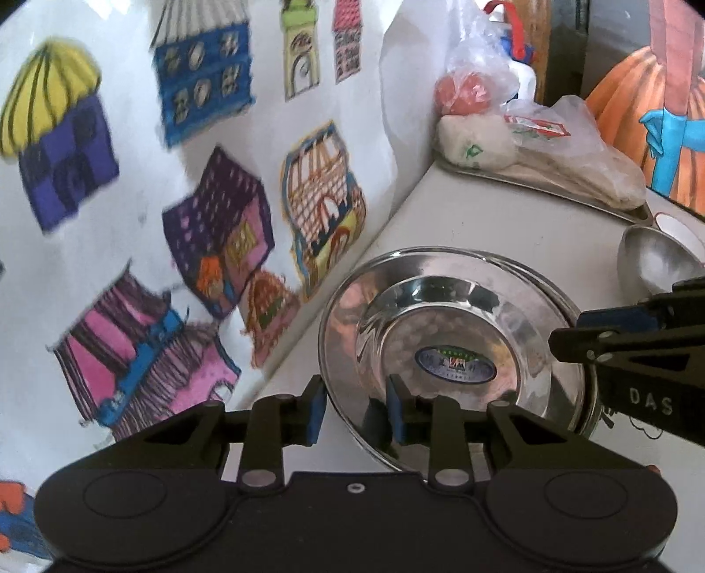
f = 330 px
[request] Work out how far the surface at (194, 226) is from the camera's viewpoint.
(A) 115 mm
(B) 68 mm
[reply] A
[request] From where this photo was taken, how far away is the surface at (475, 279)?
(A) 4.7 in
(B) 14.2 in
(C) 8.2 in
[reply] C
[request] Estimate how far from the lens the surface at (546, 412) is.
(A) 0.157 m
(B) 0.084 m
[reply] A
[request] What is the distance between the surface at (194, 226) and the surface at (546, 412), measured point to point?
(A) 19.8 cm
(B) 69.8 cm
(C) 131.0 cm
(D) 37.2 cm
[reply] A
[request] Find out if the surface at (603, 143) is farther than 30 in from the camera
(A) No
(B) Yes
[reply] A
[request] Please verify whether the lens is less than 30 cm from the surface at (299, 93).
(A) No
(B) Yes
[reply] B
